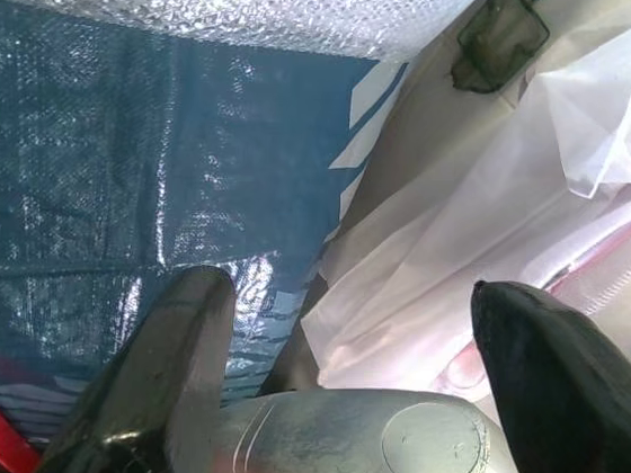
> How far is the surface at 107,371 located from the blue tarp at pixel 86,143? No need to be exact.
About 297 mm.
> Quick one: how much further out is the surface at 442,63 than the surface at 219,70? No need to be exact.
About 238 mm.
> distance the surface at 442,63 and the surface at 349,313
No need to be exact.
About 351 mm.
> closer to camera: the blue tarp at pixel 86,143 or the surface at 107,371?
The surface at 107,371.
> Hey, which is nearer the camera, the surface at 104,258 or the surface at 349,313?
The surface at 104,258.
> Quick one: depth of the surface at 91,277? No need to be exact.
About 402 mm.
